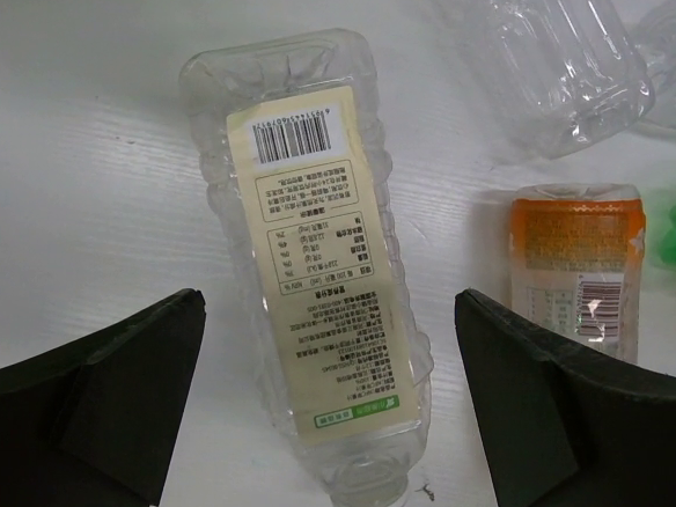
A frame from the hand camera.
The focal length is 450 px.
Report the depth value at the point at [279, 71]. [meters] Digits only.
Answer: 0.176
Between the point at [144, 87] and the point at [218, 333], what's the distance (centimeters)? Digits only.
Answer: 14.0
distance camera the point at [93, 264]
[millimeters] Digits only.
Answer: 246
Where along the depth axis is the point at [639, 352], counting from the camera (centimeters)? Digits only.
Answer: 28.2
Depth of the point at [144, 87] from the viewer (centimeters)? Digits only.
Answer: 24.4
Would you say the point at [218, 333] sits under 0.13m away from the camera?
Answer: No.
